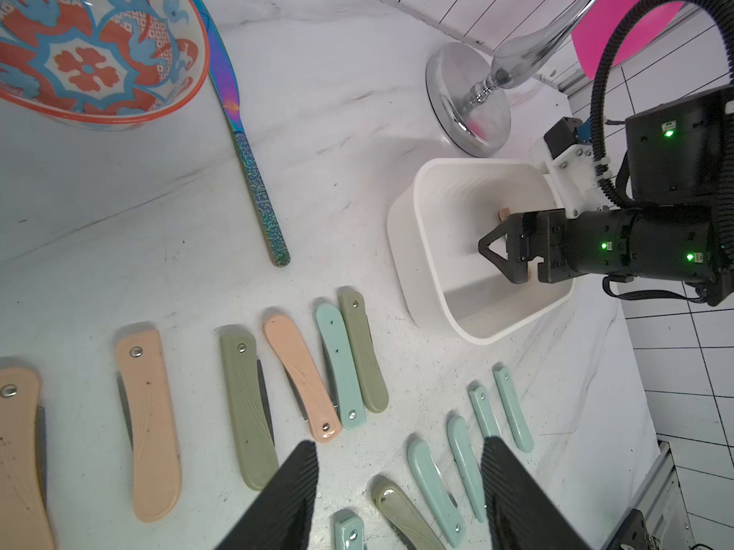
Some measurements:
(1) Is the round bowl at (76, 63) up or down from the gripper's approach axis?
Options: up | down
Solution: up
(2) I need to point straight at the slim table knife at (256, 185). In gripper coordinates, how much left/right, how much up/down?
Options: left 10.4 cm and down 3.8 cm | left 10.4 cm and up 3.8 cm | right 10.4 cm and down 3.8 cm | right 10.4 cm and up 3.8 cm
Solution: left 10.4 cm and up 3.8 cm
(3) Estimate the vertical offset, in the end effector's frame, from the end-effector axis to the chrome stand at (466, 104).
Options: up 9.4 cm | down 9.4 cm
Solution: up 9.4 cm
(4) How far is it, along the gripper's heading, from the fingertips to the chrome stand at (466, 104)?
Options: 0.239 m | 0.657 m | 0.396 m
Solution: 0.396 m
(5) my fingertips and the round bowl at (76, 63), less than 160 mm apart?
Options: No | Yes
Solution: No
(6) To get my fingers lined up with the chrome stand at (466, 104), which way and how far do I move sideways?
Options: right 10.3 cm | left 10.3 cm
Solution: right 10.3 cm
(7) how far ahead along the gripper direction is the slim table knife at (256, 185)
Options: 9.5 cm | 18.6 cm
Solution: 18.6 cm
